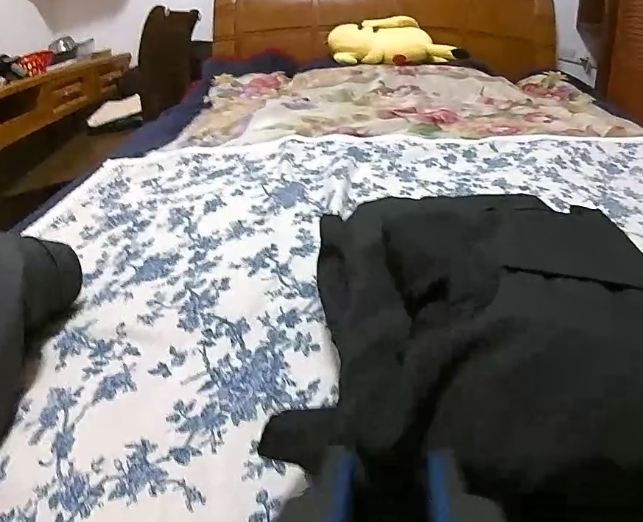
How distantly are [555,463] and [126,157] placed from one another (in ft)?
3.051

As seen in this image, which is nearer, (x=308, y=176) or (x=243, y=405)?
(x=243, y=405)

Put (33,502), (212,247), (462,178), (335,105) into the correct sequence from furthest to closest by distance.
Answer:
(335,105) > (462,178) > (212,247) > (33,502)

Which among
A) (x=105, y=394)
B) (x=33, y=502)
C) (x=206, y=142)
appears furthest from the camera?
(x=206, y=142)

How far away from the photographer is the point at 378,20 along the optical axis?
1629mm

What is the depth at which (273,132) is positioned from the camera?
2.923 ft

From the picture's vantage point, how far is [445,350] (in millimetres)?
151

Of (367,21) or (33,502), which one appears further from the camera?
(367,21)

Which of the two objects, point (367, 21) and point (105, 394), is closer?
point (105, 394)

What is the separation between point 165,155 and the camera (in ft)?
2.587

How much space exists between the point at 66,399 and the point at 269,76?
148.4 cm

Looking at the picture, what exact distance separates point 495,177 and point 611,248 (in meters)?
0.354

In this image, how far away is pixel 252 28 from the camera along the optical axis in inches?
68.47

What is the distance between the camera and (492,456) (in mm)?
127

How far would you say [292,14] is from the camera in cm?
172.0

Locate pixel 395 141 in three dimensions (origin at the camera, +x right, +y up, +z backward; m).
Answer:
(0.119, 0.208, -0.762)

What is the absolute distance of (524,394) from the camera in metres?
0.137

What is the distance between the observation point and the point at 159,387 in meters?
0.271

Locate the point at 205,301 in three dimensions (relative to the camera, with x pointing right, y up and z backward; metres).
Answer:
(-0.094, -0.030, -0.361)

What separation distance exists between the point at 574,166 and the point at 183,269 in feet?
2.003

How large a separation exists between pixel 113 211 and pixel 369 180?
34.7 centimetres

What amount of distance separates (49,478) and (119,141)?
1.271m

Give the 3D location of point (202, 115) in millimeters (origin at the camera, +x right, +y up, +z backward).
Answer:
(-314, 385, -1123)
